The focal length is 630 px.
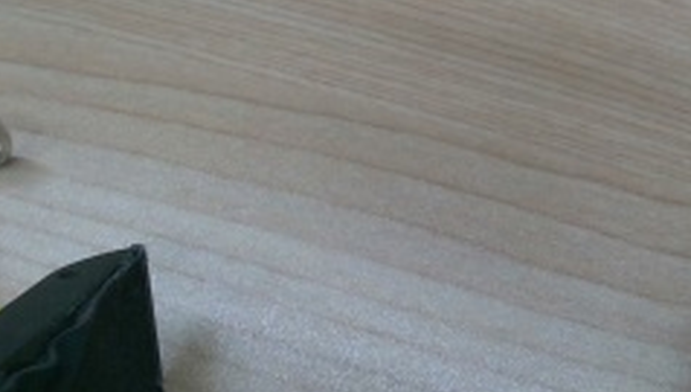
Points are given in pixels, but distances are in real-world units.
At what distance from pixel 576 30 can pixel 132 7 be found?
93 millimetres

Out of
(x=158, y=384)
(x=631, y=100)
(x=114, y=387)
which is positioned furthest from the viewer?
(x=631, y=100)

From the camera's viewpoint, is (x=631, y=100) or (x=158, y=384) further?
(x=631, y=100)

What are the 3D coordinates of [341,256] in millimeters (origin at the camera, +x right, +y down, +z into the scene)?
(0, 10, 107)

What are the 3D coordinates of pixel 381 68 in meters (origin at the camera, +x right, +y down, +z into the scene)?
(0.008, -0.025, 0.127)

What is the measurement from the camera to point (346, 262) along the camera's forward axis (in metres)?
0.107

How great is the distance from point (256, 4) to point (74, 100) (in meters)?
0.041

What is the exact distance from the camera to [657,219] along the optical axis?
106 mm

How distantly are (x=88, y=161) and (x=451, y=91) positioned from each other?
69 mm

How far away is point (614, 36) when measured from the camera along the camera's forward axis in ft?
0.415

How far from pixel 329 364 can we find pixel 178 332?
0.025m

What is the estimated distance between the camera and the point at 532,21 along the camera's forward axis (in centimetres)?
13.0

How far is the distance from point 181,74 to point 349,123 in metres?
0.036

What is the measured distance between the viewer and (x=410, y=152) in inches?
4.58

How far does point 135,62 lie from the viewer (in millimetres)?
132

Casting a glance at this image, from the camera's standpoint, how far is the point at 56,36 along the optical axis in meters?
0.137

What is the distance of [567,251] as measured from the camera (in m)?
0.104

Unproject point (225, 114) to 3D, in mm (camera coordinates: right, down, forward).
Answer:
(-22, -15, 124)

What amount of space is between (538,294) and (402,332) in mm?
23

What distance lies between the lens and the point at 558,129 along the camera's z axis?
0.382ft

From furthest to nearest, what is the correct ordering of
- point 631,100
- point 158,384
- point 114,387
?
point 631,100, point 158,384, point 114,387

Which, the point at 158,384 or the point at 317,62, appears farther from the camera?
the point at 317,62
